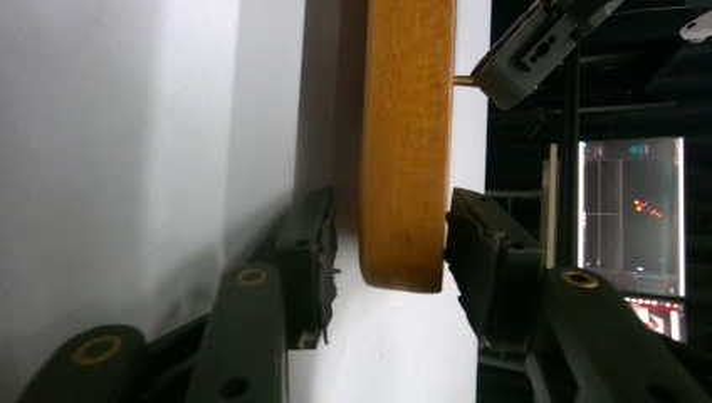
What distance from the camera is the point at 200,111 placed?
7.5 cm

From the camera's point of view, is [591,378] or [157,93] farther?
[157,93]

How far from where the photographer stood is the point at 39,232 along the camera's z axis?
51 millimetres

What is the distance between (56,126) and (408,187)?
0.060 meters

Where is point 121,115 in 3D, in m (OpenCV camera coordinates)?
(-0.039, -0.014, 0.060)

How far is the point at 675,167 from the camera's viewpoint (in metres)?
1.562

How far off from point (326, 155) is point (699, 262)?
6.599ft

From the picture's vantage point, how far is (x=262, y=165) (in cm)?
9.2

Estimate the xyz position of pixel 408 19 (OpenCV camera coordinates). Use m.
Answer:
(0.011, -0.037, 0.074)

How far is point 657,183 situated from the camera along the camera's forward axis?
1581 millimetres

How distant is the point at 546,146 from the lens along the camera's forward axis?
65.99 inches

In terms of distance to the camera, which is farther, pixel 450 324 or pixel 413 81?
pixel 450 324

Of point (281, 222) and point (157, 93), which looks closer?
point (157, 93)

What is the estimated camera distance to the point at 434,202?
75 mm

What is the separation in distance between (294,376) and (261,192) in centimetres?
5.7

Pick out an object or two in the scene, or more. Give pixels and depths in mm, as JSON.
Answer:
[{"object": "lit screen", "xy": [630, 220], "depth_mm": 1606}]

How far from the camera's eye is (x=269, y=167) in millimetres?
95

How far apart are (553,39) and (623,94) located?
1.967 metres
